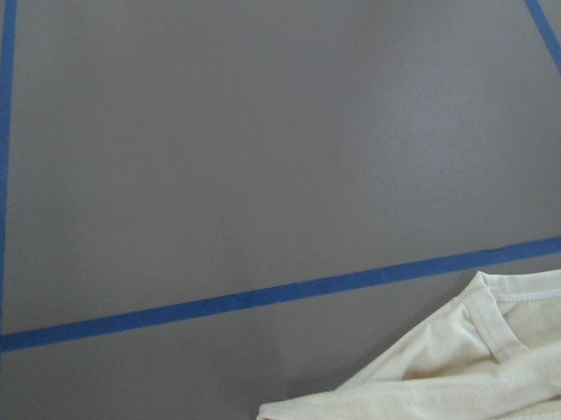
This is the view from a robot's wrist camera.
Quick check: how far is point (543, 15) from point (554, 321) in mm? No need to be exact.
230 millimetres.
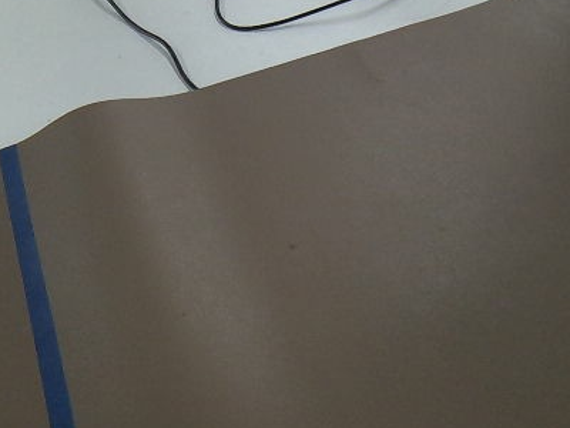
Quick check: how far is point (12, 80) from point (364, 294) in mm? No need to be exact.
382 millimetres.
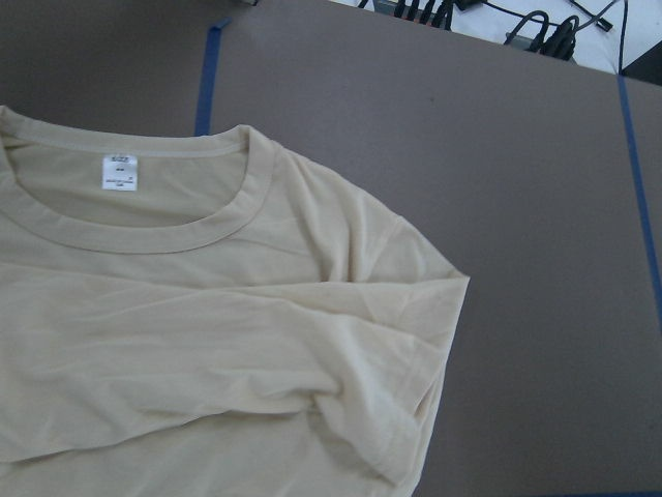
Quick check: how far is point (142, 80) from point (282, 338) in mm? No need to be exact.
209 millimetres.
